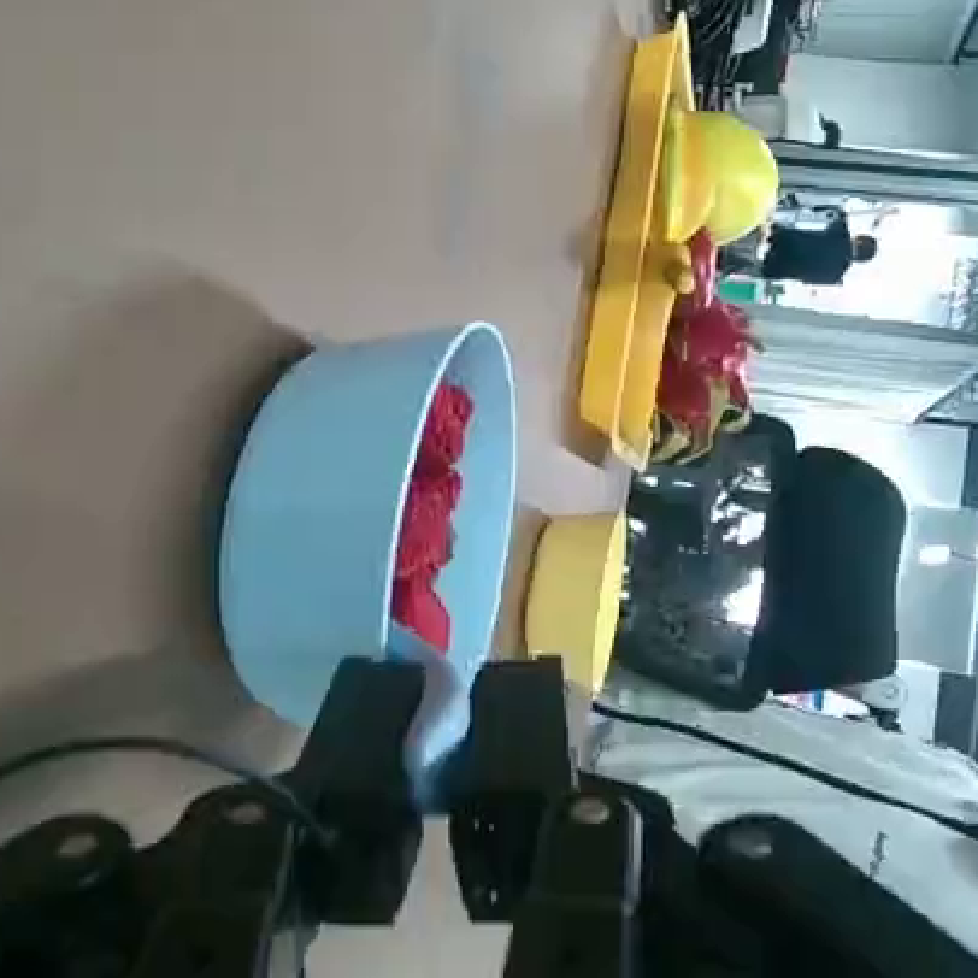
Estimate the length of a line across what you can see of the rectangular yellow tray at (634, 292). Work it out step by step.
Physical span ≈ 30.5 cm
Edge pixels: (610, 446), (675, 25)
Apparent span = √((675 − 610)² + (446 − 25)²) = 426 px
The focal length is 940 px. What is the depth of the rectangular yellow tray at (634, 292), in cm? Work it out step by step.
Distance from the camera = focal length × physical span ÷ apparent span = 940 × 30.5 ÷ 426 = 67.3 cm
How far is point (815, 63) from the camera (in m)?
6.254
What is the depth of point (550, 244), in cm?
51.8
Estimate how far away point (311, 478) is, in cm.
19.8
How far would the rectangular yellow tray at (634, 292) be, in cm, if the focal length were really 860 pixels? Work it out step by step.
Distance from the camera = focal length × physical span ÷ apparent span = 860 × 30.5 ÷ 426 = 61.6 cm
